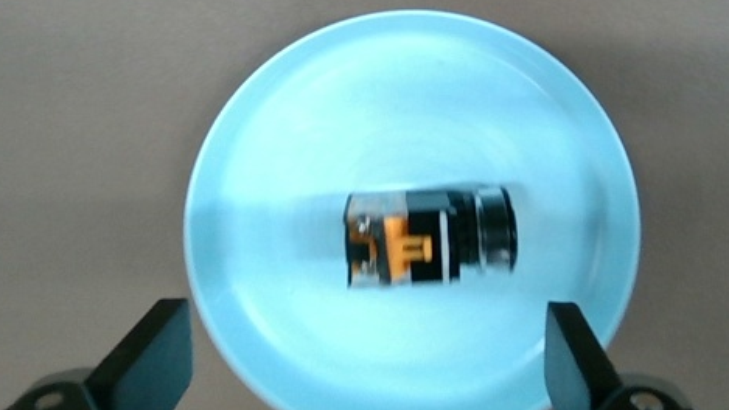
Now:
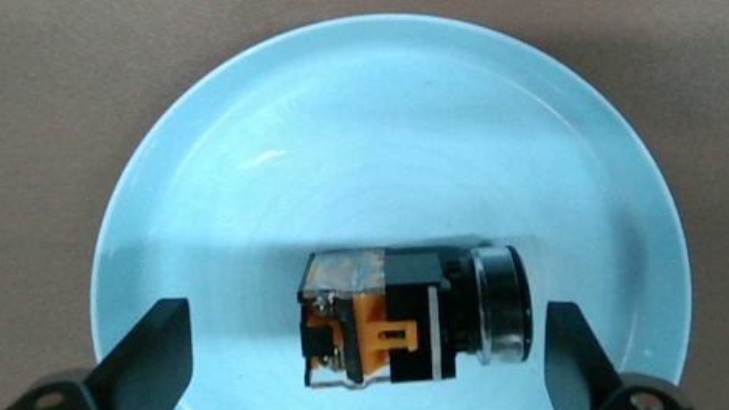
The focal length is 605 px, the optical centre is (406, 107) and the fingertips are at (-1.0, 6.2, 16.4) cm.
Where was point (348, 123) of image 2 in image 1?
[378, 94]
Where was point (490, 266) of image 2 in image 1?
[486, 202]
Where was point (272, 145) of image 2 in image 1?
[319, 112]
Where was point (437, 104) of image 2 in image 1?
[448, 80]
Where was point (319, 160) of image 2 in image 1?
[355, 124]
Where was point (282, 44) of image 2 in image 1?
[327, 34]
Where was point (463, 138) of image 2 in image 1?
[468, 107]
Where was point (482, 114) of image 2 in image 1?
[483, 88]
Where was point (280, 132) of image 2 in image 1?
[325, 102]
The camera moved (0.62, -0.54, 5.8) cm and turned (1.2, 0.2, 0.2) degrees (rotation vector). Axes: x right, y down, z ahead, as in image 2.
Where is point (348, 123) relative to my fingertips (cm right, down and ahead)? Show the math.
Same point in image 1: (378, 94)
Lens distortion: small
With the camera's turn undone = (378, 94) rotated by (-1.2, -0.2, -0.2) degrees = (376, 107)
Disparity in x = 376 - 348 = 28 px
Pixels from centre = 376 - 406 = -30 px
Depth = (focal length * move right - pixels from centre * move ahead) / disparity = (605 * 0.62 - (-30) * 5.8) / 28 = (375.1 - (-174)) / 28 = 549.1 / 28 = 19.6 cm
Right of the camera = (x - centre x) * depth / focal length = (348 - 406) * 19.6 / 605 = -1.9 cm
Down from the camera = (y - centre y) * depth / focal length = (123 - 107) * 19.6 / 605 = 0.5 cm
Offset = (right, down, depth) - fingertips = (-1.9, 0.5, 19.6) - (-1.0, 6.2, 16.4) = (-0.9, -5.7, 3.2) cm
Would closing now pinch that exact spot? no
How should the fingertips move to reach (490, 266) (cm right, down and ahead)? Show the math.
Same point in image 1: (486, 202)
Lens distortion: small
With the camera's turn undone = (486, 202) rotated by (-1.2, -0.2, -0.2) degrees = (484, 215)
Disparity in y = 215 - 266 = -51 px
Pixels from centre = 215 - 107 = 108 px
Depth = (focal length * move down - pixels from centre * move ahead) / disparity = (605 * (-0.54) - 108 * 5.8) / (-51) = (-326.7 - 626.4) / (-51) = -953.1 / (-51) = 18.7 cm
Right of the camera = (x - centre x) * depth / focal length = (490 - 406) * 18.7 / 605 = 2.6 cm
Down from the camera = (y - centre y) * depth / focal length = (266 - 107) * 18.7 / 605 = 4.9 cm
Offset = (right, down, depth) - fingertips = (2.6, 4.9, 18.7) - (-1.0, 6.2, 16.4) = (3.6, -1.3, 2.3) cm
Would closing now pinch that exact spot? no
